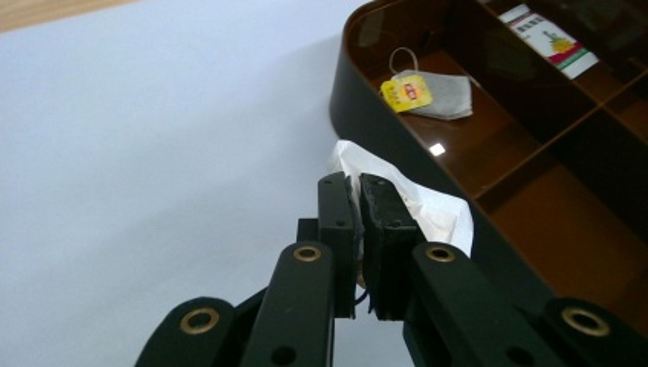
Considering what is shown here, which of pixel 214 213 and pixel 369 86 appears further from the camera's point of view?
pixel 214 213

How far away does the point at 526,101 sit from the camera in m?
0.235

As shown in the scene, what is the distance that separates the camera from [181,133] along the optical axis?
21.5 centimetres

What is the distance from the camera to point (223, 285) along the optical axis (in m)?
0.179

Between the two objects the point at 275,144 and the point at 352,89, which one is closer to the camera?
the point at 352,89

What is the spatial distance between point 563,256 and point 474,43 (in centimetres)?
16.1

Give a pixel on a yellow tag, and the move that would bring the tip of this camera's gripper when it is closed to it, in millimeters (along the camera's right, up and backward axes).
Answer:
(428, 92), offset (66, 74, -127)

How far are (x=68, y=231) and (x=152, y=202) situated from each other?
0.148ft

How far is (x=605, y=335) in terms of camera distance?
0.052 metres

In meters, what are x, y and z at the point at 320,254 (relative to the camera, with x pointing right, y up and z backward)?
(-0.001, -0.015, -0.071)

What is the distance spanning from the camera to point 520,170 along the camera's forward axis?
9.04 inches

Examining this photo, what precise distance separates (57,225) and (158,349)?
7.11 inches

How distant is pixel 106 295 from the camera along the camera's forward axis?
0.559 ft

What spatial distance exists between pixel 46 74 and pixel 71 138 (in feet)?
0.190

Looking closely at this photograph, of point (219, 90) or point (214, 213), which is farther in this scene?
point (219, 90)

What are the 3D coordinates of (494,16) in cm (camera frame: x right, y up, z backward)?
(11.7, 11.6, -22.7)

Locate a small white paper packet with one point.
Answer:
(428,208)

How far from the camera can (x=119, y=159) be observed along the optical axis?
0.666 ft

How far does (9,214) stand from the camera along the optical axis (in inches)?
7.18
